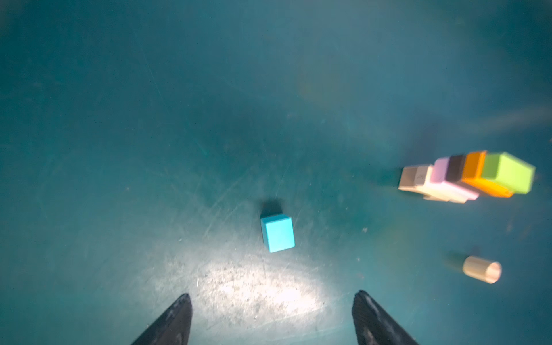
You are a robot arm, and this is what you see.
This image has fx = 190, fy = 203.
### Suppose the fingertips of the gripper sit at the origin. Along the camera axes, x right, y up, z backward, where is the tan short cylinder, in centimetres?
(32.2, -6.2, -19.8)

